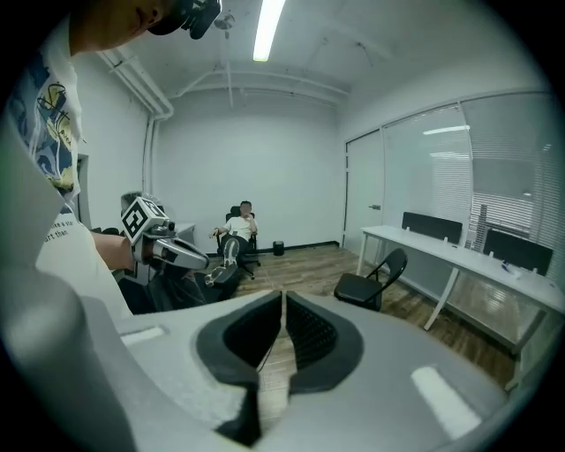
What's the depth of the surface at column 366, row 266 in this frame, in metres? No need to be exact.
~2.08 metres
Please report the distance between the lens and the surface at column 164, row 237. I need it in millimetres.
~219 millimetres
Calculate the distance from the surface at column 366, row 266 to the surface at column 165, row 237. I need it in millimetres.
~2597 millimetres
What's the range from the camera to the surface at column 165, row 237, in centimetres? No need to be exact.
~22 centimetres
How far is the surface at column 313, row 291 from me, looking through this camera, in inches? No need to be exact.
~62 inches
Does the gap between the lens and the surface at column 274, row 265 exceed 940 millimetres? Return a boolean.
true
